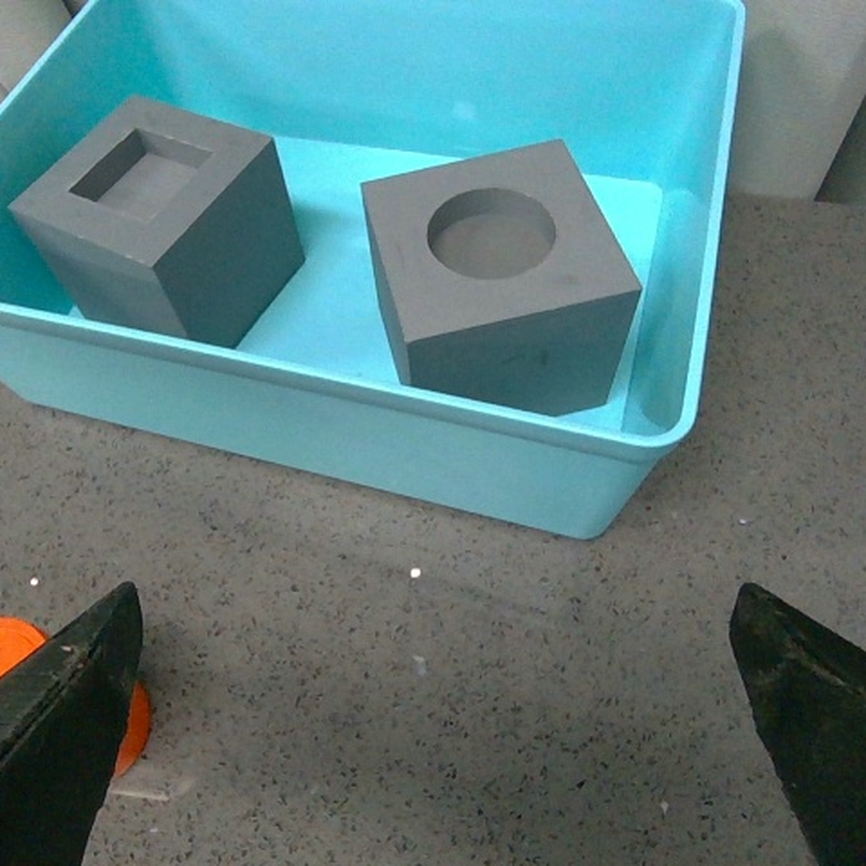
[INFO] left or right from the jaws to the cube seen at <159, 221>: left
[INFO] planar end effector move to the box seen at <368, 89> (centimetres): 0.6 to the left, then 4.0 up
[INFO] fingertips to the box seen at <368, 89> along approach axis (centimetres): 37.6
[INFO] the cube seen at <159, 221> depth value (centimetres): 30.9
